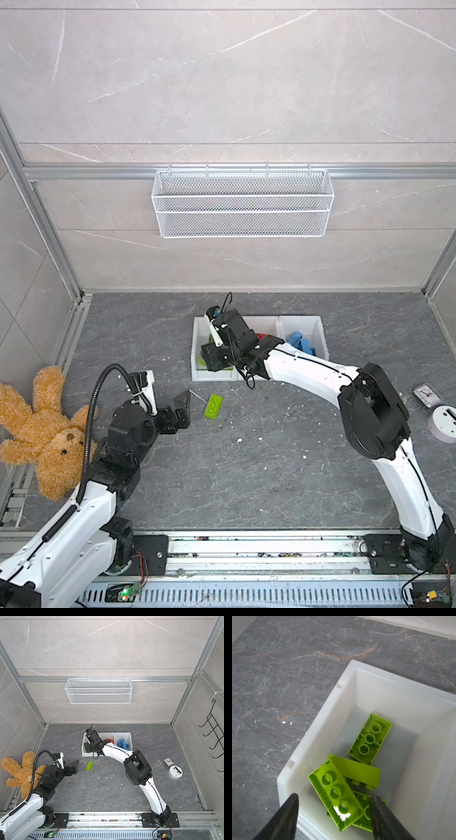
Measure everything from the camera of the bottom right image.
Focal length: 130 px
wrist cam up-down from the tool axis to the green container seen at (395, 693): Up by 6 cm.
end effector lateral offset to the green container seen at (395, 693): Right by 7 cm.
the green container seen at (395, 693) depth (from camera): 14 cm.
